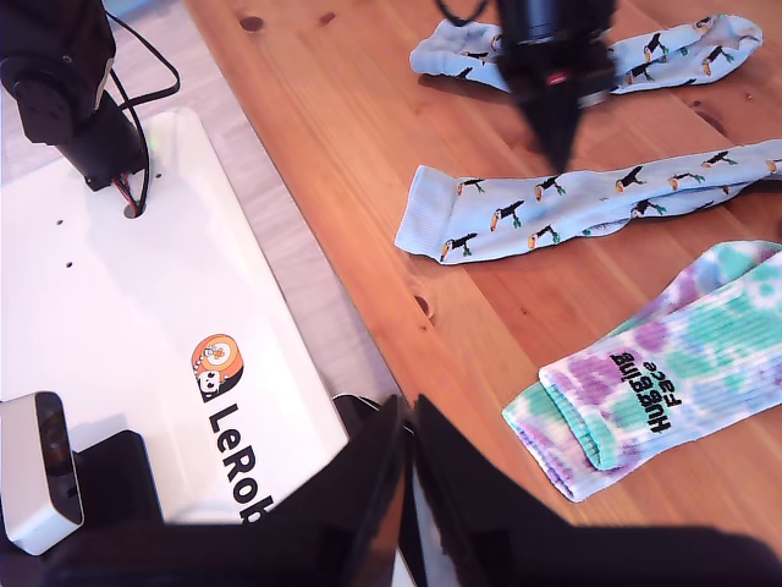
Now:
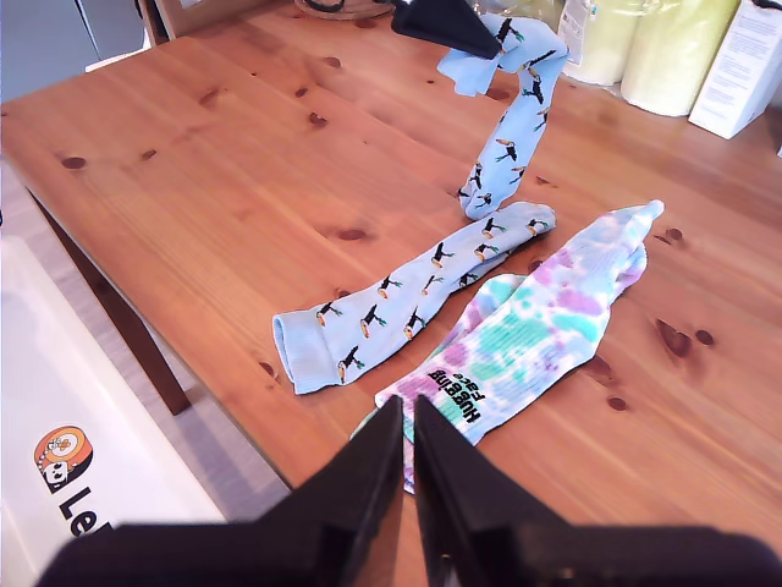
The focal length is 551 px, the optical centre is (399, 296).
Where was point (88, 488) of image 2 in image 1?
[236, 405]
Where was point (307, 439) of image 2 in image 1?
[454, 398]
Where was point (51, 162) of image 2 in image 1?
[231, 21]
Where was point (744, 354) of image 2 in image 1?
out of view
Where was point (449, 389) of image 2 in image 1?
[635, 383]
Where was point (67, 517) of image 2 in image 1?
[215, 431]
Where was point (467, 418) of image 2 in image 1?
[652, 426]
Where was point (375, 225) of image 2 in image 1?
hidden
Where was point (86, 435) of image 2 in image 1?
[238, 348]
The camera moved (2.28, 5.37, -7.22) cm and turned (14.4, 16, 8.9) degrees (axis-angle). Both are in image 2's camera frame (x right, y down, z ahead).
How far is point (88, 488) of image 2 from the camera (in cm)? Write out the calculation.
In image 1: (236, 405)
Lens distortion: small
Corrected for the turn = (236, 405) rotated by (-14.4, -16, -8.9) degrees = (57, 633)
Parallax in y = 633 - 488 = 145 px
Pixels from centre = 633 - 296 = 337 px
Depth = (focal length * move down - pixels from centre * move ahead) / parallax = (551 * 5.37 - 337 * (-7.22)) / 145 = (2958.87 - (-2433.14)) / 145 = 5392.01 / 145 = 37.2 cm
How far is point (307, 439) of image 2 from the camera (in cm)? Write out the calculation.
In image 1: (454, 398)
Lens distortion: small
Corrected for the turn = (454, 398) rotated by (-14.4, -16, -8.9) degrees = (325, 555)
Parallax in y = 555 - 439 = 116 px
Pixels from centre = 555 - 296 = 259 px
Depth = (focal length * move down - pixels from centre * move ahead) / parallax = (551 * 5.37 - 259 * (-7.22)) / 116 = (2958.87 - (-1869.98)) / 116 = 4828.85 / 116 = 41.6 cm
